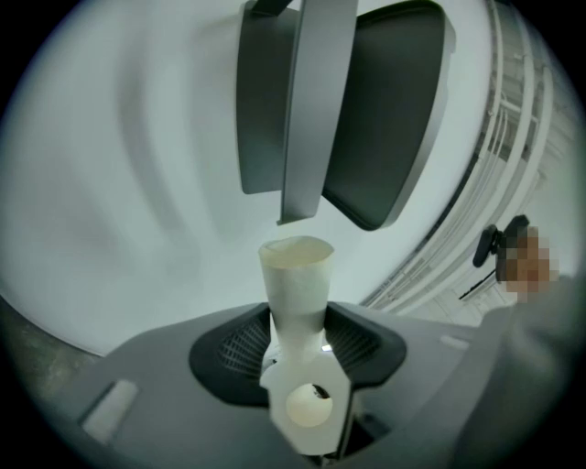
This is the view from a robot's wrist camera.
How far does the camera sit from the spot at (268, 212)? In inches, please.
The depth is 5.5 inches.
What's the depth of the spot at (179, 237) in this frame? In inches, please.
The camera is 4.6 inches from the spot at (179, 237).
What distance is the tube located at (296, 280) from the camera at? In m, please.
It's about 0.079 meters away.
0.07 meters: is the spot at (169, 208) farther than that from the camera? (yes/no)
Yes.
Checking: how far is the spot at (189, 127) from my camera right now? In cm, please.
Roughly 7.0 centimeters.
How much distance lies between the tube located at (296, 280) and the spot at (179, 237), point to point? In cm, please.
About 12.4 centimeters apart.
